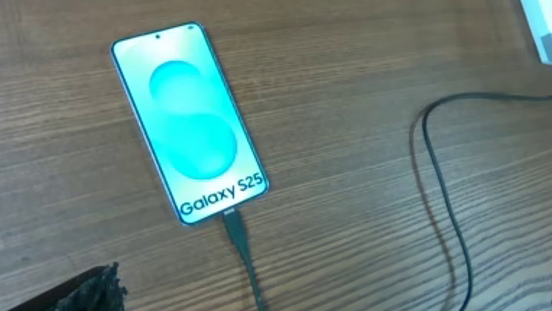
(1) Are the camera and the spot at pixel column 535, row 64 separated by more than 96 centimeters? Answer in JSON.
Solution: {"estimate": false}
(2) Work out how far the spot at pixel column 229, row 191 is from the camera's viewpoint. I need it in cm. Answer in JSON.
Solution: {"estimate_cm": 35.9}
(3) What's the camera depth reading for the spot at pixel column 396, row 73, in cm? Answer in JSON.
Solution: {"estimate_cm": 43.0}
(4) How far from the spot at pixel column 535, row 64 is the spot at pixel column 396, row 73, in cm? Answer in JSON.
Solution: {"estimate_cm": 18.7}
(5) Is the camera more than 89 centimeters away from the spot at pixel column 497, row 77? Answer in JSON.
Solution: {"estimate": false}
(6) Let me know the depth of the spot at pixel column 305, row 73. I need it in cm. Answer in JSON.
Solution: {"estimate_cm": 40.3}
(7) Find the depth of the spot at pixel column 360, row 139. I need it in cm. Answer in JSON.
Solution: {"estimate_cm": 40.6}
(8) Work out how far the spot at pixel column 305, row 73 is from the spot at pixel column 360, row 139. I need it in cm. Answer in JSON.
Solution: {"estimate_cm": 7.5}
